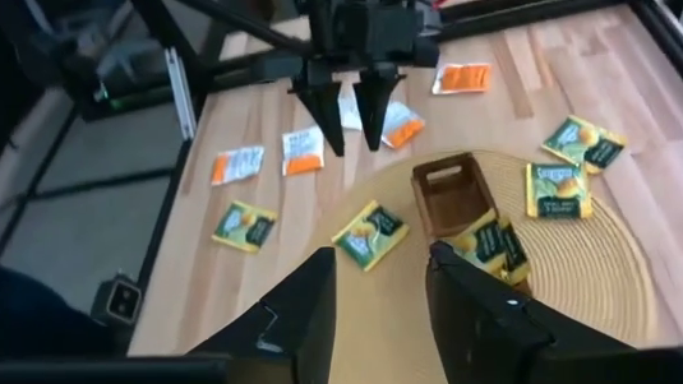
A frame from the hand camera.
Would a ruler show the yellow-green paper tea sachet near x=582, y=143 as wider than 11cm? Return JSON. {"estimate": false}
